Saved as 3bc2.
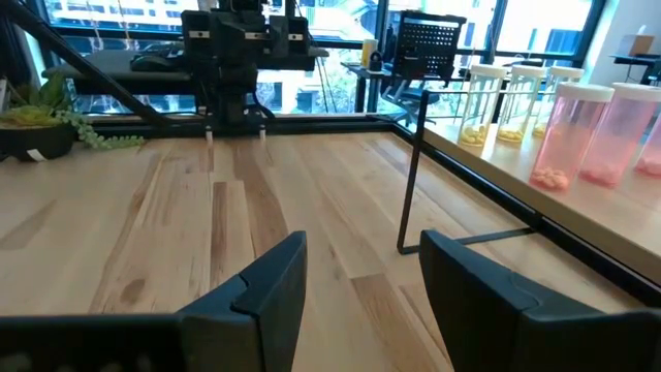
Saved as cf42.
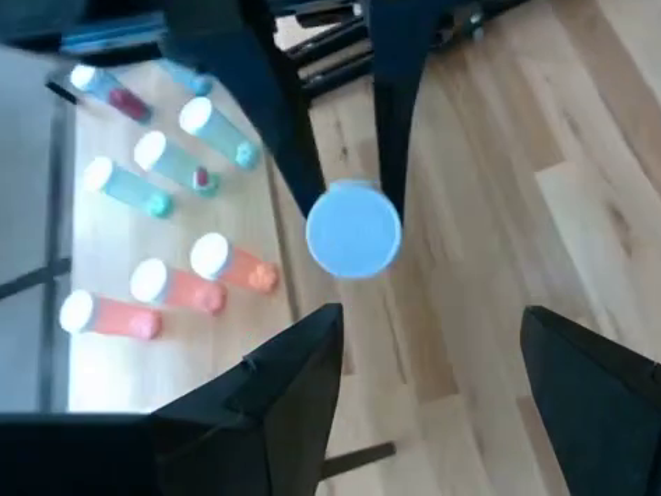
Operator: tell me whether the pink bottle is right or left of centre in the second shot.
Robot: Left.
